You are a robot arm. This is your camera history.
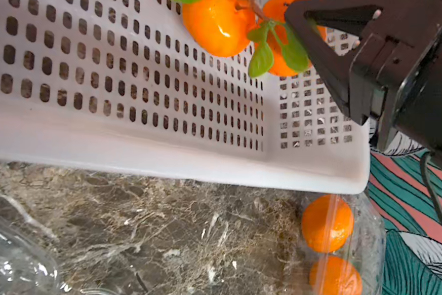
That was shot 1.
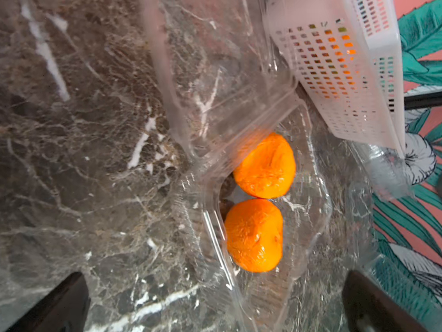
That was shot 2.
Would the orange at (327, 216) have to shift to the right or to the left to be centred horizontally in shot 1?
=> Left.
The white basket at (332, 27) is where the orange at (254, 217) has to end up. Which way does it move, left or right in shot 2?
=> Right.
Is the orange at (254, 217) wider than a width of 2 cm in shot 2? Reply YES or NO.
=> YES.
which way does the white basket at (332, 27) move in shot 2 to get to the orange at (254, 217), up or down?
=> Down.
